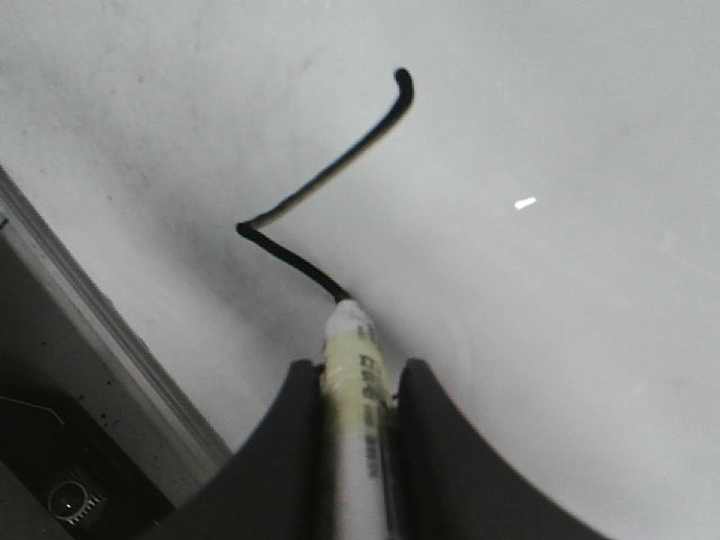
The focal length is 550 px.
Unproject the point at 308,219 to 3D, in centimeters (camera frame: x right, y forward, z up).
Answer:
(-1.6, 16.2, 1.1)

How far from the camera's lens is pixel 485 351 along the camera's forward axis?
0.15 metres

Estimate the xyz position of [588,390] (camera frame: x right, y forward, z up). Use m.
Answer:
(0.059, 0.146, -0.035)

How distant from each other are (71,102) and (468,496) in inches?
6.88

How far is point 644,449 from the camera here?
0.477 ft

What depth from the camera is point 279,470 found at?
0.08m

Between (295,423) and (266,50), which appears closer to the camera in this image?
(295,423)

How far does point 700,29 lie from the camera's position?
4.63 inches

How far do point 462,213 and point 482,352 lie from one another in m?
0.04

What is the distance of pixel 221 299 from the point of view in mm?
181

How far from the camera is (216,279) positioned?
17.9 cm

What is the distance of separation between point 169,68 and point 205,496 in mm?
134

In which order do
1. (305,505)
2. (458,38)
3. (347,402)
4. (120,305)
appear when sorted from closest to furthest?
(305,505) → (347,402) → (458,38) → (120,305)

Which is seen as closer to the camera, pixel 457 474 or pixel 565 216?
pixel 457 474

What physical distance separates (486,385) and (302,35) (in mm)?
109

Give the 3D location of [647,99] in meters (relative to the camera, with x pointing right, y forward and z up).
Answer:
(0.063, 0.124, 0.036)

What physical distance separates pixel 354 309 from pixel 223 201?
0.05m

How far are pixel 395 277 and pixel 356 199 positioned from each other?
0.081 feet

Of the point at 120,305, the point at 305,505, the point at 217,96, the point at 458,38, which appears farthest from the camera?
the point at 120,305

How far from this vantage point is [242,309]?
179mm

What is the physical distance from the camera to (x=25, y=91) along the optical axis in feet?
0.61

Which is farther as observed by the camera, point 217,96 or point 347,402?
point 217,96

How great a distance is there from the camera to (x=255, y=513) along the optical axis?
0.07 m
